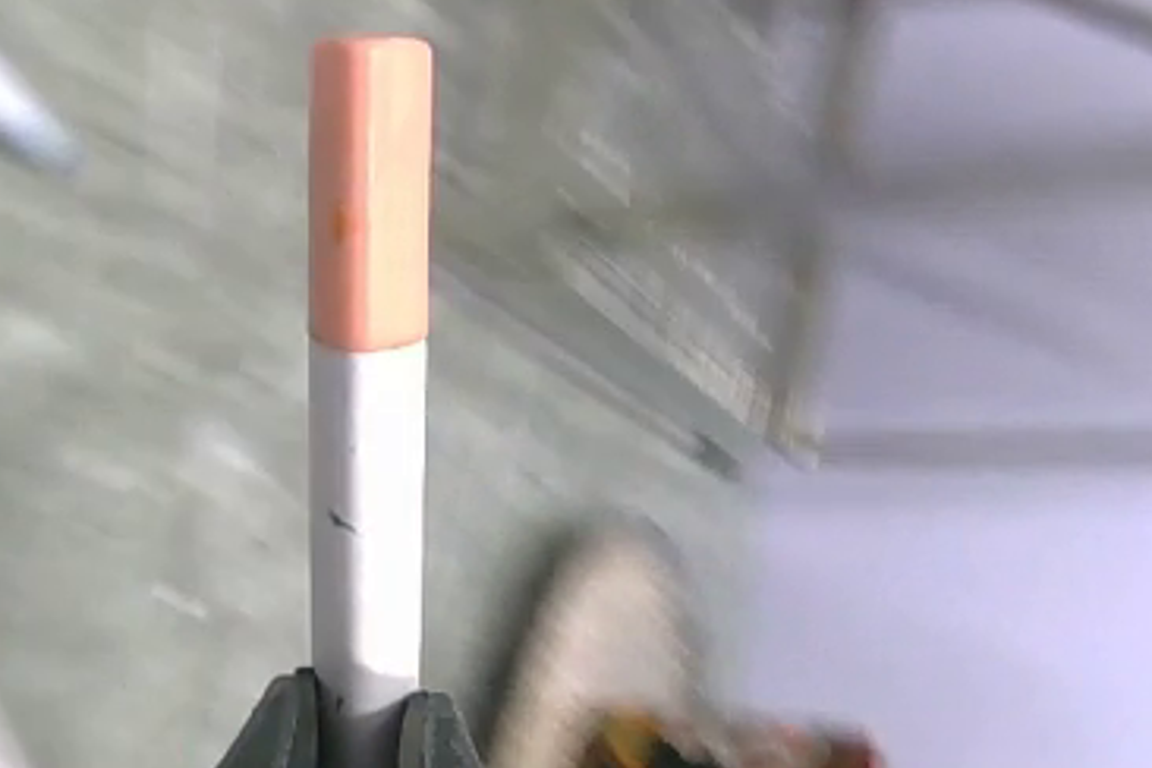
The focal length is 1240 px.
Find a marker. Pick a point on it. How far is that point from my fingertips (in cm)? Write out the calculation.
Where the fingertips would meet: pixel (374, 715), depth ≈ 14.9 cm
Marker: pixel (369, 80), depth ≈ 11.0 cm
Ahead = object depth − fingertip depth = 11.0 − 14.9 = -3.9 cm
Right of the fingertips ≈ 0.1 cm
Down from the fingertips ≈ -6.1 cm
Total distance = √(ahead² + right² + down²) = √((-3.9)² + 0.1² + (-6.1)²) = 7.2 cm
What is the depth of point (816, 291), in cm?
67.8
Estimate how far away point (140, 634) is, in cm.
27.8
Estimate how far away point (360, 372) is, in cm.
12.1
